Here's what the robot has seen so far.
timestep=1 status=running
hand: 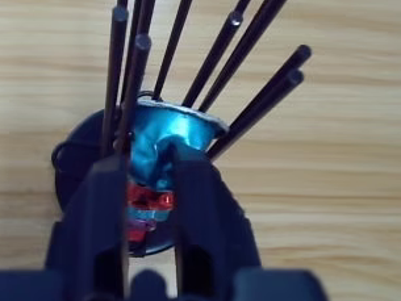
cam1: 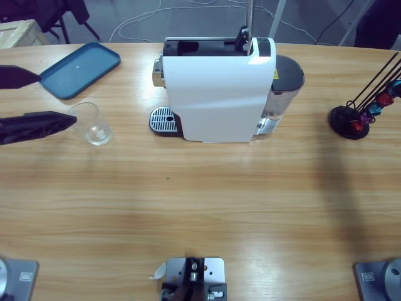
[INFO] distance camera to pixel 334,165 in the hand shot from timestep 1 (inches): 12.8
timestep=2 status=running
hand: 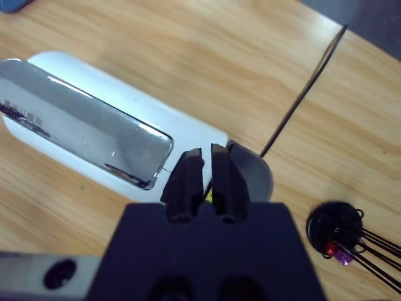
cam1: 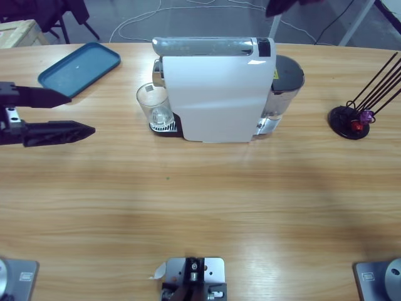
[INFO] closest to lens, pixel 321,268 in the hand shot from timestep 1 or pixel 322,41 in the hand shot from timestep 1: pixel 321,268 in the hand shot from timestep 1
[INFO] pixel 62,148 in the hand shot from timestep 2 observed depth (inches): 6.2
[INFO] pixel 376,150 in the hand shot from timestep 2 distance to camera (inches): 14.4
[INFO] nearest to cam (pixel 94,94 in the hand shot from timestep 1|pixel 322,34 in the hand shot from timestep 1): pixel 94,94 in the hand shot from timestep 1
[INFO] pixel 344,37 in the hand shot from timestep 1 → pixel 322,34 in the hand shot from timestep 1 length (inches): 0.8
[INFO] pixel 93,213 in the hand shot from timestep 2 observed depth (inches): 15.0
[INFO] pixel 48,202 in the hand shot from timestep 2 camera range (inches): 15.0
